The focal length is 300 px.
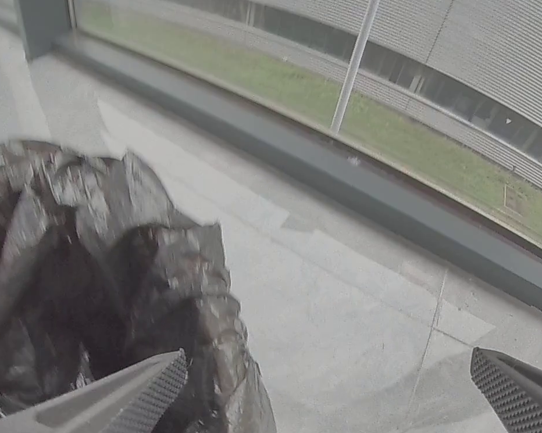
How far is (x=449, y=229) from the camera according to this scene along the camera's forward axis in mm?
410

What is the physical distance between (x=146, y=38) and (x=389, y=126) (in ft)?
1.937

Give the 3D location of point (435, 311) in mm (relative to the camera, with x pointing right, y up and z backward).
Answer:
(225, -136, -373)

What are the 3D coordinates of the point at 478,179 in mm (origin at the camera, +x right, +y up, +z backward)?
(324, 56, -403)

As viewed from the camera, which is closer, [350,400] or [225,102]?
[350,400]

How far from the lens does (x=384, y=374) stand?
1.048ft

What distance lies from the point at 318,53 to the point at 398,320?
1.364 feet

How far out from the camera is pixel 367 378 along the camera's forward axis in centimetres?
31.6

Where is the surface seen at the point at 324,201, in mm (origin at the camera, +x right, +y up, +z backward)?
(85, 24, -484)

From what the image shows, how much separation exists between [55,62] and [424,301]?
3.453ft

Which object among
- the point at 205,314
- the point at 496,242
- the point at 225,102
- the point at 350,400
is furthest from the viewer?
the point at 225,102

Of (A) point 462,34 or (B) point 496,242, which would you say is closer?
(A) point 462,34

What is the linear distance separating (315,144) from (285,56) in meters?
0.160

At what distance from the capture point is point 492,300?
1.256 ft

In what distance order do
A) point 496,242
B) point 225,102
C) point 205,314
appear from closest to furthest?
point 205,314 < point 496,242 < point 225,102

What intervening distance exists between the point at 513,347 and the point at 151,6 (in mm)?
929

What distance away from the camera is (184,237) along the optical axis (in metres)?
0.114

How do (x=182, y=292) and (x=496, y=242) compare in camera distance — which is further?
(x=496, y=242)

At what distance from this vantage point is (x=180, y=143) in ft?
1.774

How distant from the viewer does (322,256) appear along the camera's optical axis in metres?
0.418

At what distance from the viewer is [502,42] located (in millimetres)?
278

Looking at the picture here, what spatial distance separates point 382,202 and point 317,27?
29.1cm

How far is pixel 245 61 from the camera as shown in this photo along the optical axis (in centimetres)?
52.5
